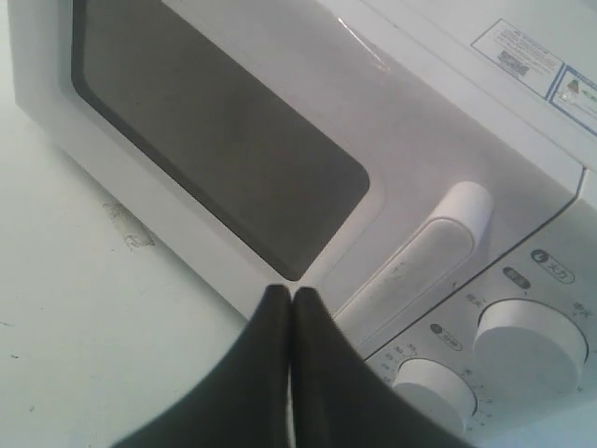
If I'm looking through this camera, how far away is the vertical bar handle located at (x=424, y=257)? Around 189 mm.
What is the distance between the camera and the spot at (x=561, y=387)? It's 202 mm away.
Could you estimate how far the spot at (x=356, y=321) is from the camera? About 239 mm from the camera.
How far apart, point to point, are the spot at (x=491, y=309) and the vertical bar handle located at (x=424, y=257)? roughly 48 mm
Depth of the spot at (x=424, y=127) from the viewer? Roughly 186 mm.
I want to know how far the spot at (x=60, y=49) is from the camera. The depth is 319 mm.
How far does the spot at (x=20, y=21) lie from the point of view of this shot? Its depth is about 314 mm.
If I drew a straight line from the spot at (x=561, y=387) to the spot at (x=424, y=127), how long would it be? Somewhere around 128 mm.
